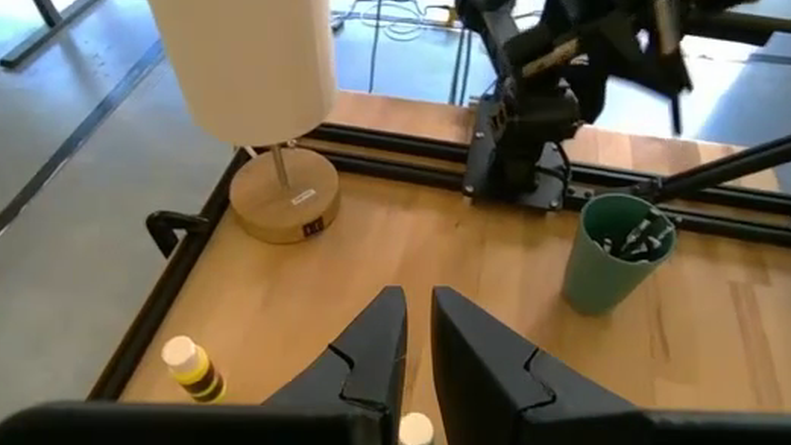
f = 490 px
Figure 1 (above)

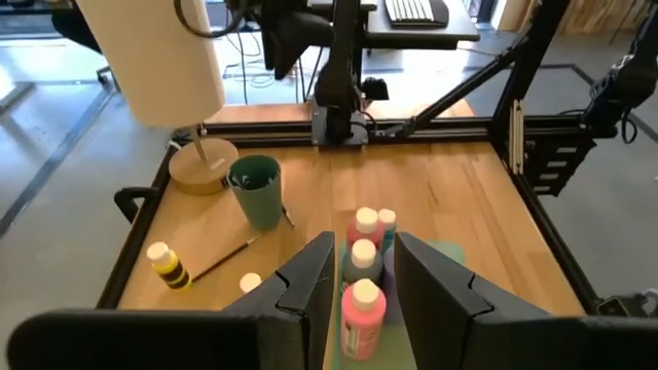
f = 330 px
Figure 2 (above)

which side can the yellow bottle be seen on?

Left

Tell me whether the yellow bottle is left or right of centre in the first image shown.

Left

